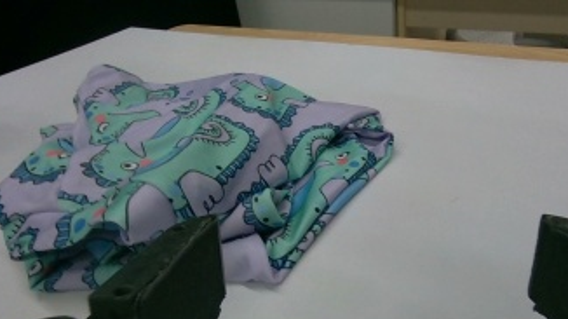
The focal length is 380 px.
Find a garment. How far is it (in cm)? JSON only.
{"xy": [222, 145], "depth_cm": 20.2}
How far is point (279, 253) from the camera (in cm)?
18.8
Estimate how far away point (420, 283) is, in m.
0.172
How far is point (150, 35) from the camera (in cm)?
56.3
